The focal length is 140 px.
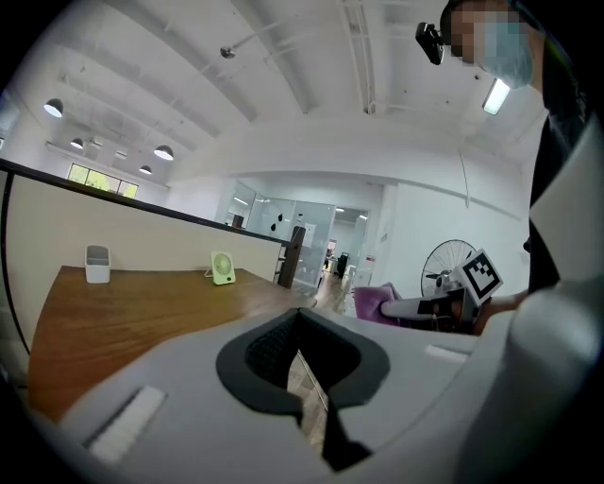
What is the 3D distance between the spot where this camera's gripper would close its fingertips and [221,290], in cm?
60.4

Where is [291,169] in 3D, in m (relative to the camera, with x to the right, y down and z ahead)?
(-0.124, -1.183, 2.261)

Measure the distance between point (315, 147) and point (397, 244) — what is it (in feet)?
6.451

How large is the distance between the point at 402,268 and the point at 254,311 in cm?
174.9

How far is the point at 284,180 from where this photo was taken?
4.495 meters

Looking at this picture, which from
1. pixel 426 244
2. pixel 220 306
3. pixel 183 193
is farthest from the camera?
pixel 183 193

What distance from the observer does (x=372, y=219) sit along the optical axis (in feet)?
11.276

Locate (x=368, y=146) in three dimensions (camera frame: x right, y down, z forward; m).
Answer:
(1.070, -1.417, 1.822)

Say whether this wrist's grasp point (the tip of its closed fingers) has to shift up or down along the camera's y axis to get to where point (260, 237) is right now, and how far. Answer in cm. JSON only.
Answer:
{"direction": "up", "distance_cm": 7.0}

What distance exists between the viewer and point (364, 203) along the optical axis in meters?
3.576

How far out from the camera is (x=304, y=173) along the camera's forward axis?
2.271 meters

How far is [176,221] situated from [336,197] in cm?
387.0

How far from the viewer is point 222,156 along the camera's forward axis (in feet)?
10.503

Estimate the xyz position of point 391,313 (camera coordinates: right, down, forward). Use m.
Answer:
(0.136, 0.108, 0.173)

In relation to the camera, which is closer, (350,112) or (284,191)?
(350,112)

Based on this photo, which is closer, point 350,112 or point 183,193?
point 350,112

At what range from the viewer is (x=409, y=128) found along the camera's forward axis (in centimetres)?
158.9

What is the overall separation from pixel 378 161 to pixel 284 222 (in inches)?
125.63

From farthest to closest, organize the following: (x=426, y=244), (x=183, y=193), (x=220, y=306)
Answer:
(x=183, y=193)
(x=426, y=244)
(x=220, y=306)

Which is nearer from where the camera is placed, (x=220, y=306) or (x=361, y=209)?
(x=220, y=306)

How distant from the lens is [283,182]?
4522 millimetres

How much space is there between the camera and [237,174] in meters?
2.883

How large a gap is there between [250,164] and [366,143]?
2228 mm

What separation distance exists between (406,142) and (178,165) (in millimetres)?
6975

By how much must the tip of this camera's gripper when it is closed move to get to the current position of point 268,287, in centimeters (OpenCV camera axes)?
(-18.2, 22.7, 68.3)

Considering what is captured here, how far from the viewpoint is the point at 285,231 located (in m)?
4.372

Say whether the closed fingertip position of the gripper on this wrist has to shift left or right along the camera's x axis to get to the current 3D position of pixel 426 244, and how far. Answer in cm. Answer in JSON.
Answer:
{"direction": "right", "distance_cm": 155.5}
